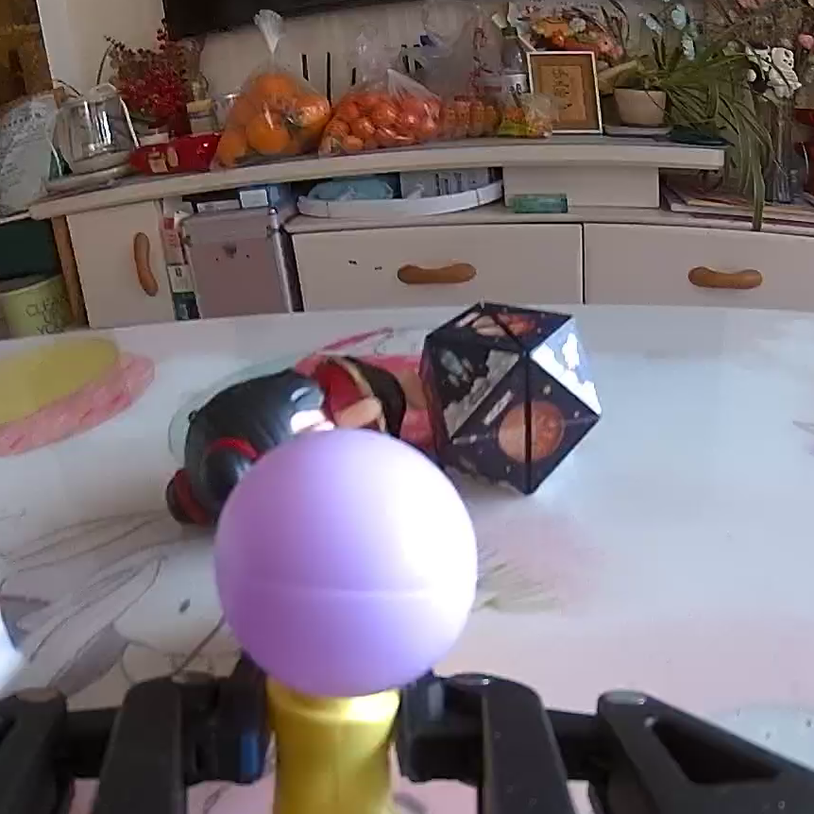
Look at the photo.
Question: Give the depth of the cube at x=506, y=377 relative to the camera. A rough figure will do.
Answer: 21 cm

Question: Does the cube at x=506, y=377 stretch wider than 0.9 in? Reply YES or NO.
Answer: YES

